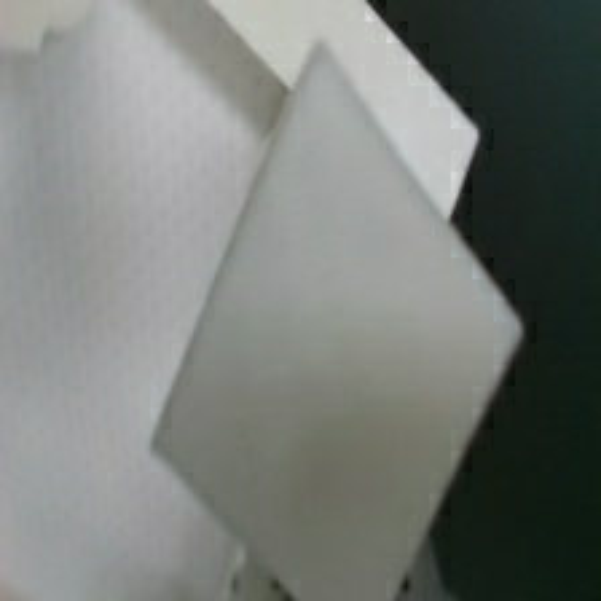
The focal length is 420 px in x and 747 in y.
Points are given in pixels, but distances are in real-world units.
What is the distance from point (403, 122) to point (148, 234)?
103 millimetres

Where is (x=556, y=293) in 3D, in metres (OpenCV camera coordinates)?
(0.114, 0.000, 0.192)

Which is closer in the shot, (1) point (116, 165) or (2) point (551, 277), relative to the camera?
(1) point (116, 165)

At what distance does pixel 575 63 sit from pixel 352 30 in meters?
0.104

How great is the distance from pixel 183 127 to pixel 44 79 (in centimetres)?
5.2

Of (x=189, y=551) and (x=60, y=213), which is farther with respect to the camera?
(x=189, y=551)

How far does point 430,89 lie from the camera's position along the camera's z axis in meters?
0.147

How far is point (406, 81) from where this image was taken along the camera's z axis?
0.146 metres

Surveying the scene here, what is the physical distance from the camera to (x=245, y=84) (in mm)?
167

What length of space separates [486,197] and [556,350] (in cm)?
5.5

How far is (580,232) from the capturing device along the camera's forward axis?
0.620ft

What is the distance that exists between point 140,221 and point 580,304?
0.195 meters

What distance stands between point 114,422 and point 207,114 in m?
0.085

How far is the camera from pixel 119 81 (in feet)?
0.538

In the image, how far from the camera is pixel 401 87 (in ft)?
0.480

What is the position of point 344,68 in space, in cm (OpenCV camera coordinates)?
(1.4, -4.3, 14.4)

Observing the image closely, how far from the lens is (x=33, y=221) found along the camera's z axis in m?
0.170

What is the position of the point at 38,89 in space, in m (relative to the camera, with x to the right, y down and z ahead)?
(-0.102, -0.044, 0.162)

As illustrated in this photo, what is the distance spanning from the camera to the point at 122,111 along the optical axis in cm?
16.6

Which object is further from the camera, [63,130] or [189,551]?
[189,551]

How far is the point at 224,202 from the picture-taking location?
17.3cm
